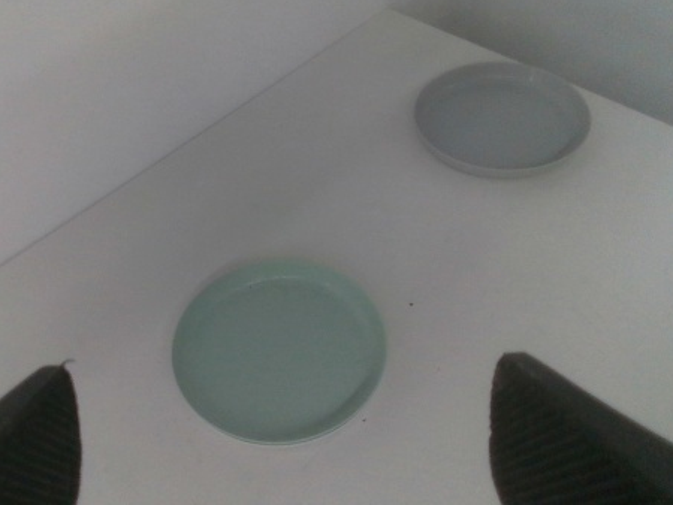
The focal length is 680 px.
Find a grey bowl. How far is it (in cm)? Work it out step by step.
Pixel: (501, 120)
Edges: (415, 119), (589, 119)
Apparent size = 589 - 415 = 174 px
True size: about 17.9 cm
Distance from the camera = focal length * true size / apparent size = 680 * 17.9 / 174 = 70.0 cm
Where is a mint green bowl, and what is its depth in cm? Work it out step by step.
Pixel: (280, 350)
Edges: (209, 420), (349, 280)
Apparent size = sqrt((349 - 209)^2 + (420 - 280)^2) = 198 px
True size: about 18.0 cm
Distance from the camera = focal length * true size / apparent size = 680 * 18.0 / 198 = 61.8 cm
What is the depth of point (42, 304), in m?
0.683
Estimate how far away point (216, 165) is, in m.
0.788
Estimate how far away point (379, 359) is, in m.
0.574
